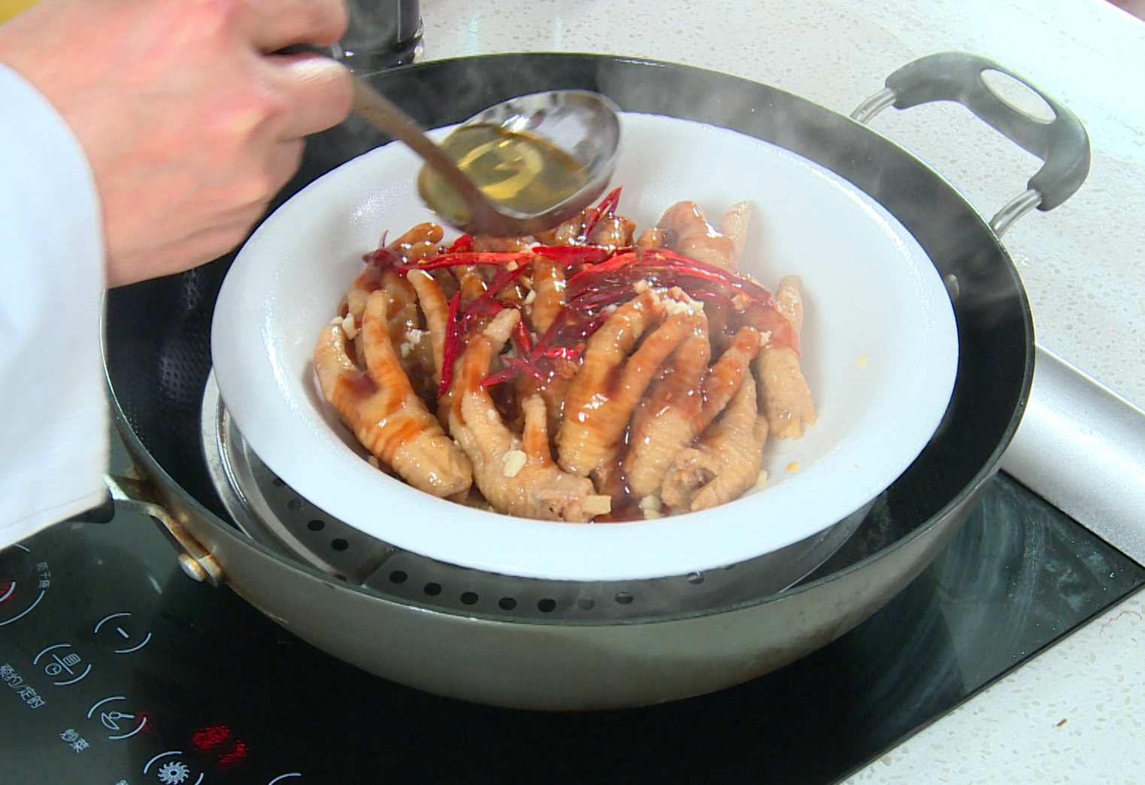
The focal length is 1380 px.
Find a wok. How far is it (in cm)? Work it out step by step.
Position in the image: (606, 617)
Edges: (180, 555), (1087, 170)
Span in the image = sqrt((1087 - 180)^2 + (555 - 170)^2) = 985 px
Real span: about 34.7 cm
Depth = focal length * real span / span in the image = 1380 * 34.7 / 985 = 48.6 cm
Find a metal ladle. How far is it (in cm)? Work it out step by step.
Position in the image: (521, 113)
Edges: (354, 109), (615, 157)
Span in the image = sqrt((615 - 354)^2 + (157 - 109)^2) = 265 px
Real span: about 10.5 cm
Depth = focal length * real span / span in the image = 1380 * 10.5 / 265 = 54.7 cm
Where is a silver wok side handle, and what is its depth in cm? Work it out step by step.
Position in the image: (998, 116)
Edges: (901, 67), (1085, 179)
Span in the image = sqrt((1085 - 901)^2 + (179 - 67)^2) = 215 px
Real span: about 8.4 cm
Depth = focal length * real span / span in the image = 1380 * 8.4 / 215 = 53.9 cm
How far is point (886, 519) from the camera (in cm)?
51.1
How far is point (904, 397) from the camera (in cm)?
45.7
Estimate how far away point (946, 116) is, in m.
0.689
